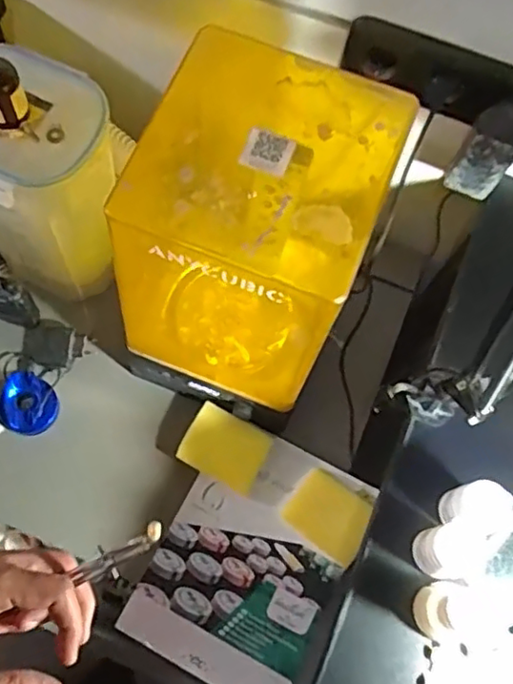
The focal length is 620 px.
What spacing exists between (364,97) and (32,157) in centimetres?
31.6

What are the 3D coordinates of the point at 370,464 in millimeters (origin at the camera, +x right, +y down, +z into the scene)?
(145, 159, 807)

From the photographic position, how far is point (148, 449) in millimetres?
795

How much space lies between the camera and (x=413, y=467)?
0.608 meters

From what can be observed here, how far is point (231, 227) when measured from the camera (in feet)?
1.614

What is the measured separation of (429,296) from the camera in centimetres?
93.0

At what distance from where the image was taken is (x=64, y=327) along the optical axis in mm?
812

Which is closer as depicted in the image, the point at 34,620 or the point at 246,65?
the point at 34,620

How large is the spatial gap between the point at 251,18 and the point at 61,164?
1.129 feet

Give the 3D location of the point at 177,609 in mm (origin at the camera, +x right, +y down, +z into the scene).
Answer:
(-93, 315, 706)

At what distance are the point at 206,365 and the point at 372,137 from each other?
322 mm

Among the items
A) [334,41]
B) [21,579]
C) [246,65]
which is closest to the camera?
[21,579]

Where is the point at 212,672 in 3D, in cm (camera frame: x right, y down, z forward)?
(-5.2, 38.4, 69.4)

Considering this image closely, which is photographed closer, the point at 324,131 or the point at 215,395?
the point at 324,131

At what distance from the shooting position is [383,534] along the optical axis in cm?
59.0

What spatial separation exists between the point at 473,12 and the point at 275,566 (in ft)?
2.027

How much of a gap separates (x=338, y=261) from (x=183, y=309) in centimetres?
30.3

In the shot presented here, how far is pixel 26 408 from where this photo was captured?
0.755 m

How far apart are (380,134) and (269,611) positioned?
1.728 feet

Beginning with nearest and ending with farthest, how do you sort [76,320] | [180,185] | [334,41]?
[180,185] < [334,41] < [76,320]

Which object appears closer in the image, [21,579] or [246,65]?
[21,579]

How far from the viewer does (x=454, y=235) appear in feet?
2.777

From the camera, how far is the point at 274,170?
519mm
